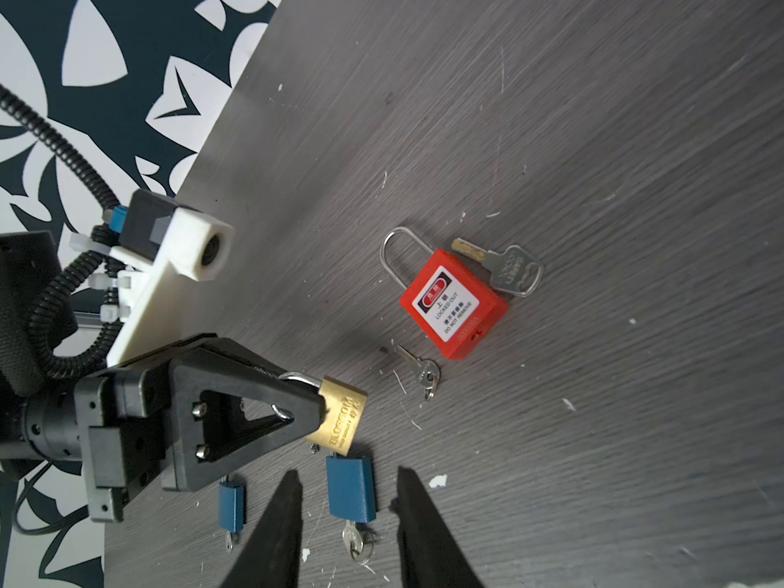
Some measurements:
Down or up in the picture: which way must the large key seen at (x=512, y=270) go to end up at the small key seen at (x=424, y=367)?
down
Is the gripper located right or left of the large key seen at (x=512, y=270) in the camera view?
left
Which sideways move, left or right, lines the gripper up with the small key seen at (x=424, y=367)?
right
